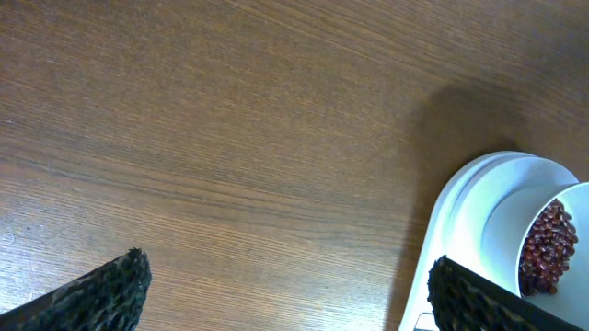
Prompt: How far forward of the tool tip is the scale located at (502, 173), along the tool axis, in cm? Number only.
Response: 15.4

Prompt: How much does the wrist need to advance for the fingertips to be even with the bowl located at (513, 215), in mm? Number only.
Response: 119

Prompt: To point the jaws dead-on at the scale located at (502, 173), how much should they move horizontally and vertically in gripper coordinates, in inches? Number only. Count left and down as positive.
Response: -6.9, 1.7

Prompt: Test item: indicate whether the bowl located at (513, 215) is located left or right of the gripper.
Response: right

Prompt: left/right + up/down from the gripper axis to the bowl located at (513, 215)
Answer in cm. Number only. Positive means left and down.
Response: -17.0, 6.4

